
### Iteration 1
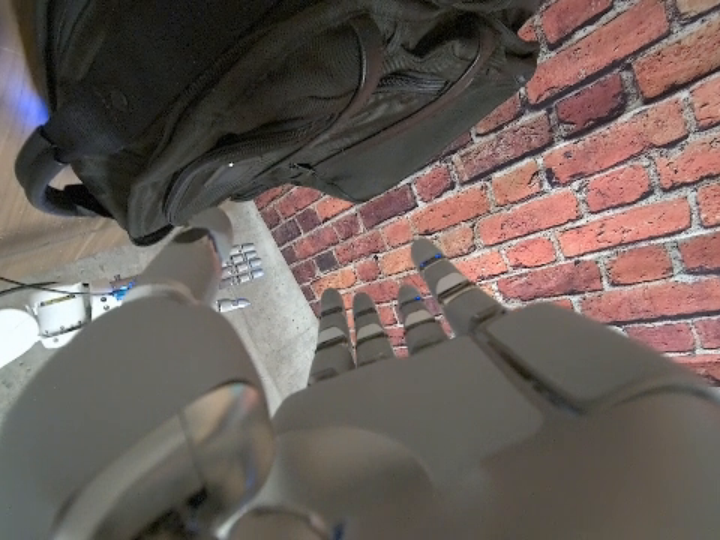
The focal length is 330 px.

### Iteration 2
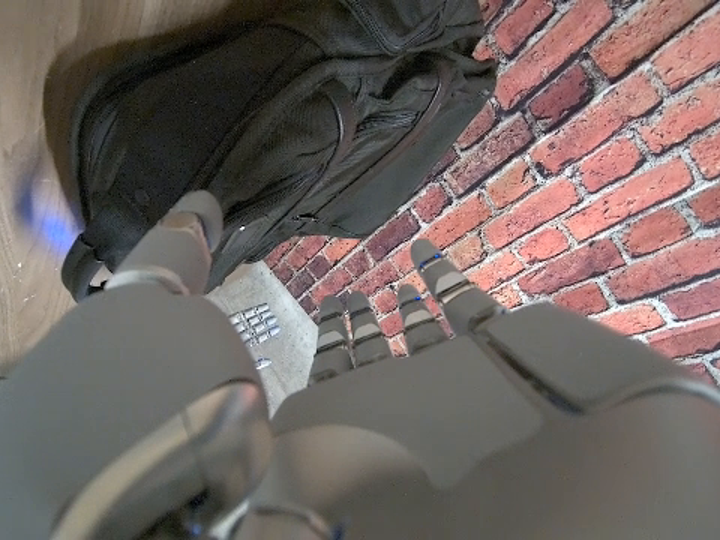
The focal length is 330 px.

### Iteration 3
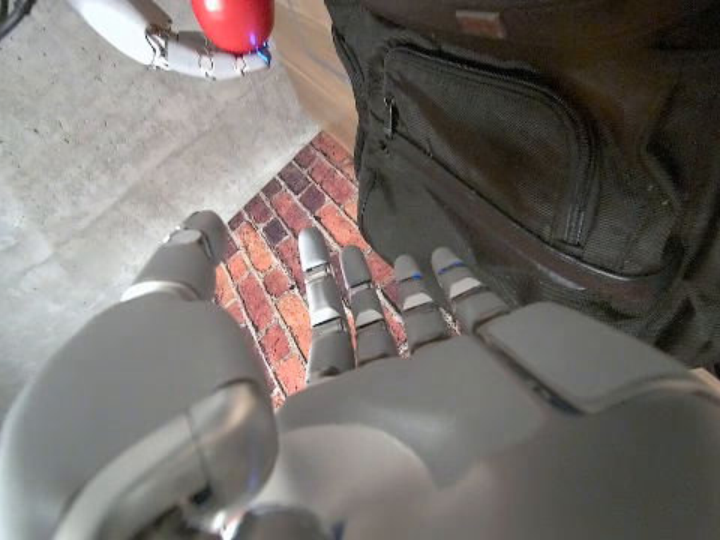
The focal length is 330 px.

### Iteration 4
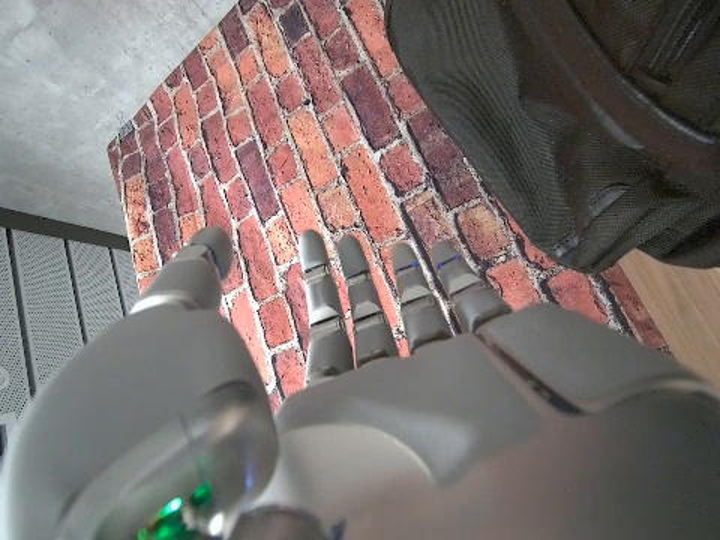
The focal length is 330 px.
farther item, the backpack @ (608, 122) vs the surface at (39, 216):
The surface at (39, 216)
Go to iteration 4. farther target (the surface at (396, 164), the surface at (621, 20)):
The surface at (396, 164)
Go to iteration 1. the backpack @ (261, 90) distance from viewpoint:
15.0 cm
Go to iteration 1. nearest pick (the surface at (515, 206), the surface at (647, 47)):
The surface at (647, 47)
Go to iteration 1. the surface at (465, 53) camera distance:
27.6 cm
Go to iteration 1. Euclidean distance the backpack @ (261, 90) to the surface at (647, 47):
64.9 cm
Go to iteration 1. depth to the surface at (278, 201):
108.7 cm
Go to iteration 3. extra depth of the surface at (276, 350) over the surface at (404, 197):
37.5 cm
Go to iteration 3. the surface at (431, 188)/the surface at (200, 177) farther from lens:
The surface at (200, 177)
